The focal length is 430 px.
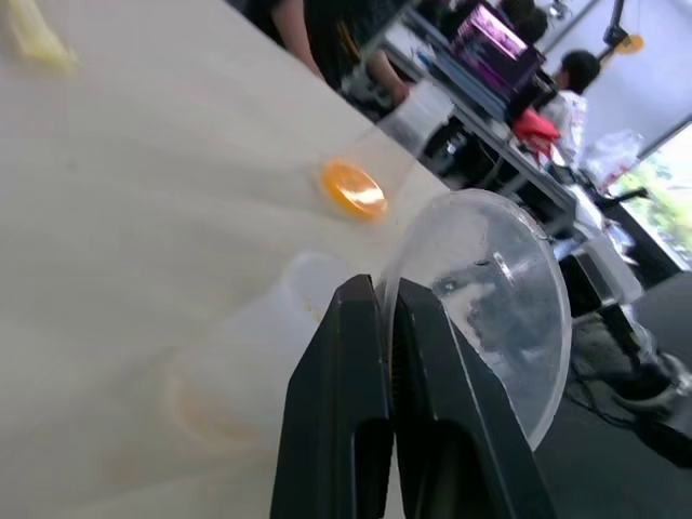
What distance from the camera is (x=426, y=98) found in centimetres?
47.1

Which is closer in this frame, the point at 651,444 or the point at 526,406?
the point at 526,406

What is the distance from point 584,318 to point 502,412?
29.5 centimetres

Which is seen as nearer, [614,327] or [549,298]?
[549,298]

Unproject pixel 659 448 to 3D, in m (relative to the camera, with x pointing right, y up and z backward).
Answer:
(0.301, -0.180, -0.397)

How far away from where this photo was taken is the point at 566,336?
143mm

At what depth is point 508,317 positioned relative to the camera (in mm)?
149

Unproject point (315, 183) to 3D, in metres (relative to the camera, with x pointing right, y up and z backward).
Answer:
(-0.034, 0.093, -0.520)

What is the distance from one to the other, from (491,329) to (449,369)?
0.09 metres

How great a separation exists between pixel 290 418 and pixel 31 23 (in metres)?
0.48

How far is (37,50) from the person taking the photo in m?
0.38

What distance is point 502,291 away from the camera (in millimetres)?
152

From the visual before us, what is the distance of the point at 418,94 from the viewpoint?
472 millimetres

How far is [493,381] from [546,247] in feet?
0.33

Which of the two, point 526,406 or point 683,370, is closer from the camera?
point 526,406

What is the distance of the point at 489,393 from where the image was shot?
64 mm

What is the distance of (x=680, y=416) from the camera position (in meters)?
0.38
